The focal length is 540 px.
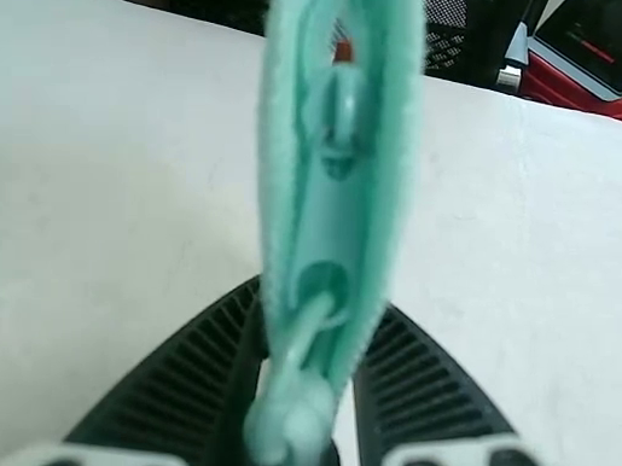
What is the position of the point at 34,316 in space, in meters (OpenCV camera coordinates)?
(-0.129, 0.039, 0.263)

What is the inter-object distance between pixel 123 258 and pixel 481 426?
0.784 feet

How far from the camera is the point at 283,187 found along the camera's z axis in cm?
9.2

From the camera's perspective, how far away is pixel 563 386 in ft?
0.899

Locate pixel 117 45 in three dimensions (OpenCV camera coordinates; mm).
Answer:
(-148, -144, 424)

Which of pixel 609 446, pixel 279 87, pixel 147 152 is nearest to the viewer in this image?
pixel 279 87

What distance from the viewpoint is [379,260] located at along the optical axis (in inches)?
3.62

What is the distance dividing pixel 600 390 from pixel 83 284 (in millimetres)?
266

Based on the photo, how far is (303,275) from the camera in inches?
3.80

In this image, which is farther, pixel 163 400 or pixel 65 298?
pixel 65 298

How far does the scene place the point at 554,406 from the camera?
266mm

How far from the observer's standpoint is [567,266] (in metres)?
0.330

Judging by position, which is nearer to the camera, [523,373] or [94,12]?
[523,373]

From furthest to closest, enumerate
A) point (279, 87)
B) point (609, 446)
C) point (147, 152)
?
point (147, 152), point (609, 446), point (279, 87)

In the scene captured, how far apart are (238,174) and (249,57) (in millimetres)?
140

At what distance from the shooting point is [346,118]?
88 millimetres

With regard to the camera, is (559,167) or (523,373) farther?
(559,167)

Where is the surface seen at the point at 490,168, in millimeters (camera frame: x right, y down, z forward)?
(129, -46, 385)

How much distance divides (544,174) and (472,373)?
0.184 meters

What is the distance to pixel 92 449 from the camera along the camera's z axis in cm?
8.2

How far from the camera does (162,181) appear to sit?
1.091 ft

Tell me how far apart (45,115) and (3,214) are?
0.290 feet

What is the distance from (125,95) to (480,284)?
268mm
